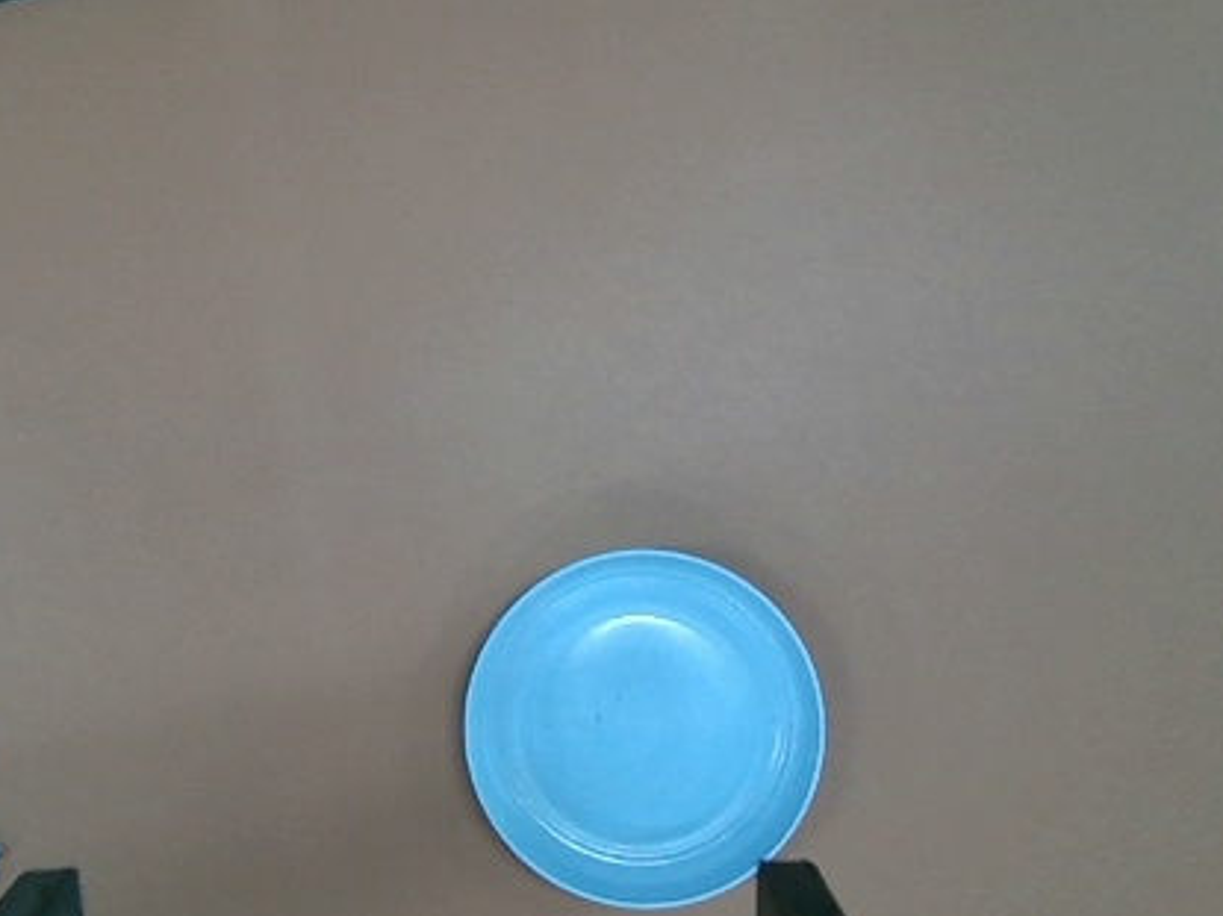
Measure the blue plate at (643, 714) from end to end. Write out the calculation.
Physical span ≈ 19.6 cm
Endpoints: (467, 728), (823, 728)
Span in pixels = 823 − 467 = 356 px
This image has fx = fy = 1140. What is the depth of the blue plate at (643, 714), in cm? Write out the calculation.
Depth = focal length × physical span / span in pixels = 1140 × 19.6 / 356 = 62.8 cm
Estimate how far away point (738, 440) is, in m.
0.654
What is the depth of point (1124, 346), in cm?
64.5
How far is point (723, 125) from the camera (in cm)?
65.9
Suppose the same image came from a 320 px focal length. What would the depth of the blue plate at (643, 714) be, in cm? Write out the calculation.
Depth = focal length × physical span / span in pixels = 320 × 19.6 / 356 = 17.6 cm
